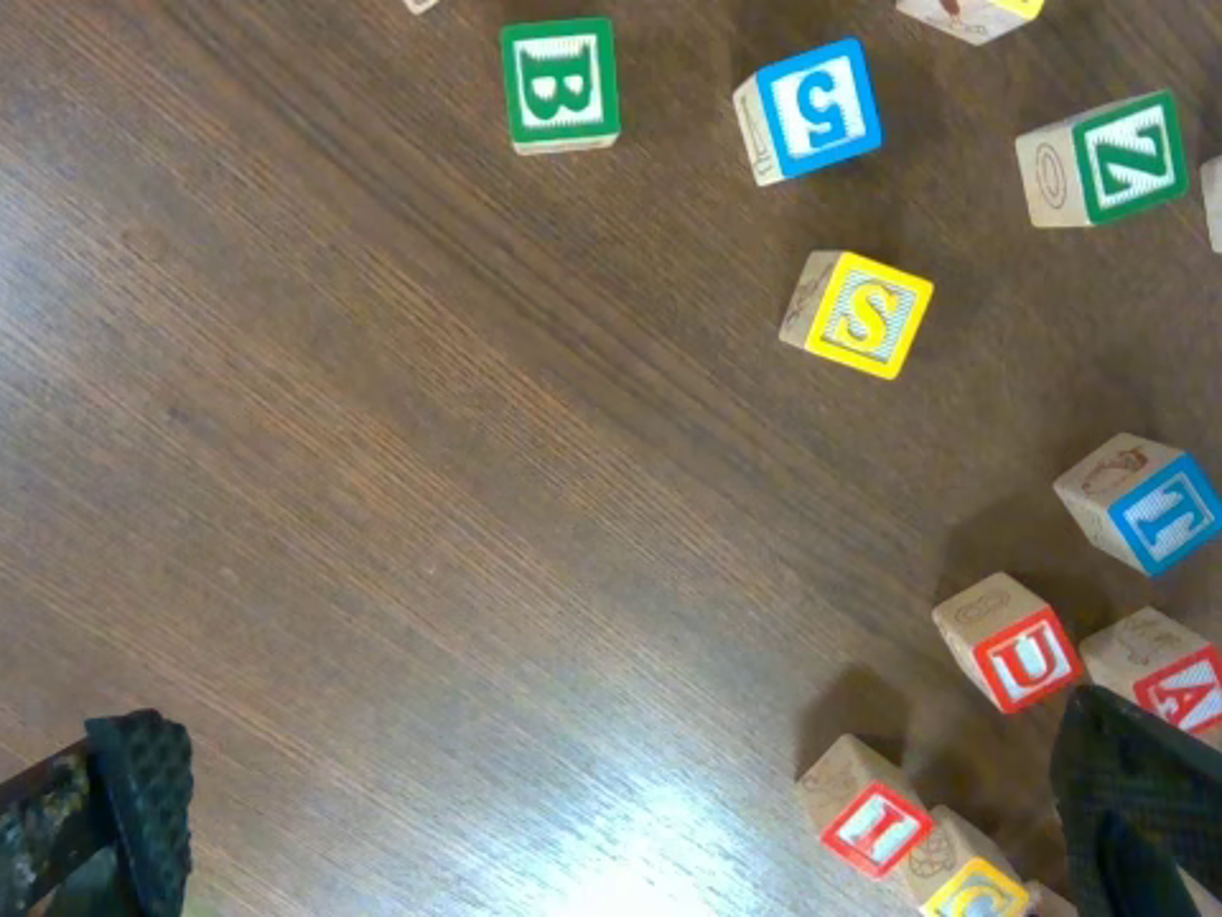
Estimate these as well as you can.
> How far apart, point to point, are the red-lettered cube near (x=999, y=627) and the yellow block near (x=877, y=301)?
about 4.6 in
> How much is the width of the red-lettered cube near (x=999, y=627)?
about 1.3 in
> Tell me if the yellow block near (x=877, y=301) would slide into a 0.55 in opening without touching the sides.
no
> What is the depth value of the yellow block near (x=877, y=301)?
about 9.4 in
